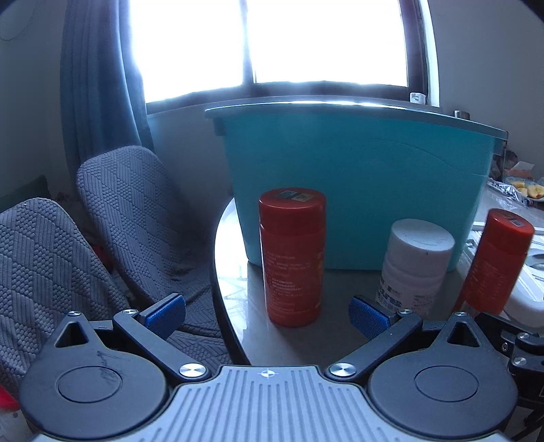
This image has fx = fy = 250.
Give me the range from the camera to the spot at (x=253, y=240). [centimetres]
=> Roughly 27.6cm
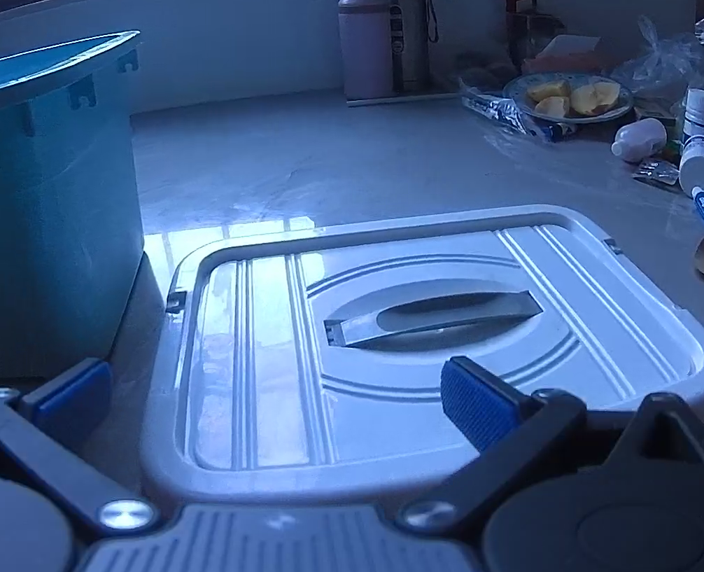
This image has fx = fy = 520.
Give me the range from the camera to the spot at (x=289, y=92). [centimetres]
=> Roughly 84.9cm
